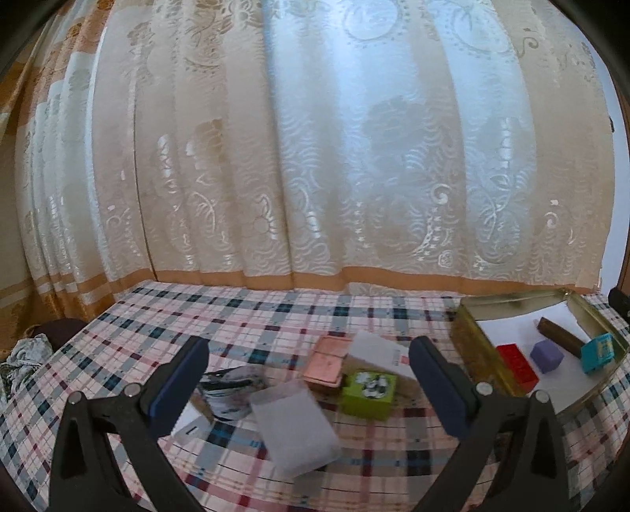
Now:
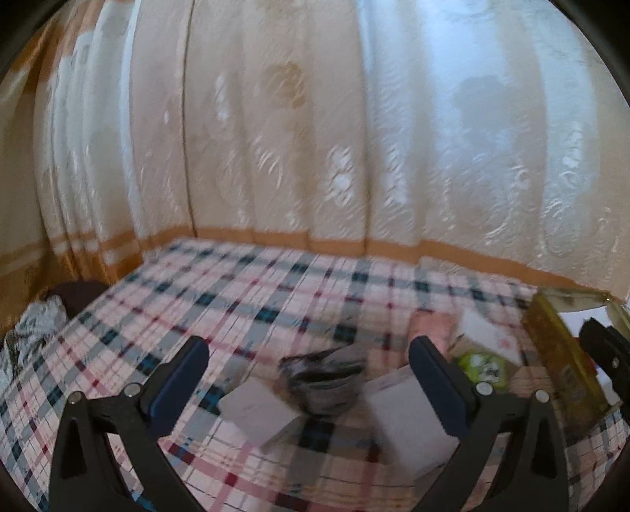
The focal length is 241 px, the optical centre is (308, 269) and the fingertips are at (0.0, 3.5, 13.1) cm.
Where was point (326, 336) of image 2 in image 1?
[242, 359]
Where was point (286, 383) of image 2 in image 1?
[198, 392]
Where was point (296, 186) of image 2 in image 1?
[227, 231]
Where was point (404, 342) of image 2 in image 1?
[306, 362]
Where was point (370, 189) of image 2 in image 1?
[287, 228]
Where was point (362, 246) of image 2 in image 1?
[290, 279]
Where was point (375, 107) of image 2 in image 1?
[281, 153]
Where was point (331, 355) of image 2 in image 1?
[230, 371]
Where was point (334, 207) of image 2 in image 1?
[258, 248]
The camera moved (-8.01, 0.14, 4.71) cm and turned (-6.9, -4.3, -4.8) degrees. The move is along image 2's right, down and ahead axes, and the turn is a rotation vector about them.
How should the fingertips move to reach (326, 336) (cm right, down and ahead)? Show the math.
Match in image 1: (242, 359)
Lens distortion: too large to triangulate
Depth: about 22.4 cm
Right of the camera = (x - centre x) * depth / focal length = (326 - 308) * 22.4 / 241 = 1.7 cm
Down from the camera = (y - centre y) * depth / focal length = (336 - 269) * 22.4 / 241 = 6.2 cm
From the fingertips = (right, down, depth) - fingertips = (1.7, 6.2, 22.4) - (0.0, 3.5, 13.1) = (1.7, 2.7, 9.3) cm
Is that point where the fingertips would close? no
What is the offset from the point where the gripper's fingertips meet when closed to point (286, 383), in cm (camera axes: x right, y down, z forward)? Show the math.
Match in image 1: (198, 392)
Lens distortion: too large to triangulate
Depth: about 15.8 cm
Right of the camera: about -1.5 cm
Down from the camera: about 8.1 cm
From the fingertips = (right, down, depth) - fingertips = (-1.5, 8.1, 15.8) - (0.0, 3.5, 13.1) = (-1.5, 4.6, 2.7) cm
Is that point where the fingertips would close? no
